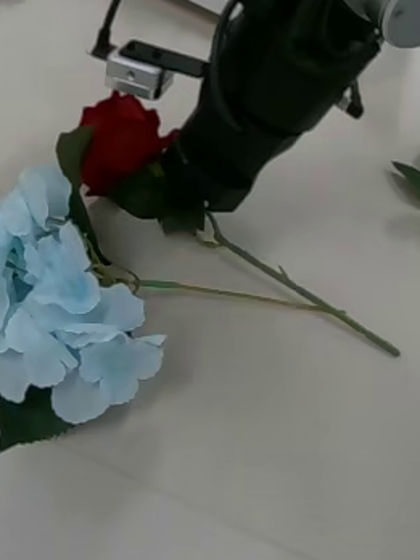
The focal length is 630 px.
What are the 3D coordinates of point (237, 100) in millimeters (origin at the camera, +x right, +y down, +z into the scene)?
(18, -115, 393)

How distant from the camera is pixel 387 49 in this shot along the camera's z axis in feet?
2.595

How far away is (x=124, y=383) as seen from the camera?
394 millimetres

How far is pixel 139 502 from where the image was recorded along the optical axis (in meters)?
0.393

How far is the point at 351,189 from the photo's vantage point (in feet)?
1.999

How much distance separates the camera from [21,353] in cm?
38.1

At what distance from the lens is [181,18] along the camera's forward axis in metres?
0.691

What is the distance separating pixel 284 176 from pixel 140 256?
0.583 ft

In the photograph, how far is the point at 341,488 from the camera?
43.6cm

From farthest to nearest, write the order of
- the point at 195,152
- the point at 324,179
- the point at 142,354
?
1. the point at 324,179
2. the point at 195,152
3. the point at 142,354

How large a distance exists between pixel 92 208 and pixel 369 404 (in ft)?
0.853

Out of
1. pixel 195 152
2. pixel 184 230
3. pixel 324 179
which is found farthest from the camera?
pixel 324 179

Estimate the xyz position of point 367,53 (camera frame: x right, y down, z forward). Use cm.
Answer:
(9.4, -13.4, 36.1)

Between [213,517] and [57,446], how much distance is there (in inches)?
4.08

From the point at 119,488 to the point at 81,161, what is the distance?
21.5 centimetres

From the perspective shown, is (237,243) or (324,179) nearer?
(237,243)

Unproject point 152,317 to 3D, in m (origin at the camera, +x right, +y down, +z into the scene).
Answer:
(-0.042, 0.026, 0.465)

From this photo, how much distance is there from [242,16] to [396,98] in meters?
0.414

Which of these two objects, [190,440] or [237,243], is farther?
[237,243]

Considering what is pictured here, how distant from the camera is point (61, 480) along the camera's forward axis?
38.6 centimetres

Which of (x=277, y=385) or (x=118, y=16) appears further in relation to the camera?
(x=118, y=16)

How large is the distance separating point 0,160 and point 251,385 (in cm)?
26.5

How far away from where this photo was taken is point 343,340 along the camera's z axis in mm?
505
